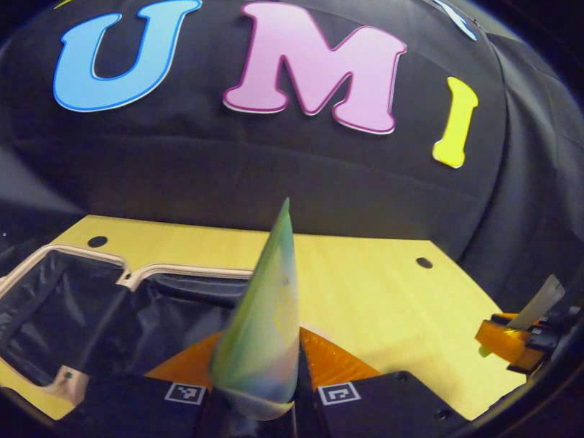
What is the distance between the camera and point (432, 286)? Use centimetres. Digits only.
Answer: 46.9
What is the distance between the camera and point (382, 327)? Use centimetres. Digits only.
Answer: 34.1
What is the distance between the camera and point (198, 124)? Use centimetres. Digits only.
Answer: 37.5
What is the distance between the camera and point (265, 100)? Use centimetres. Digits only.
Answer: 37.0
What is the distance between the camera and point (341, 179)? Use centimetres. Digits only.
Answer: 50.8
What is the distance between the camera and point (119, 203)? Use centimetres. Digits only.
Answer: 45.0
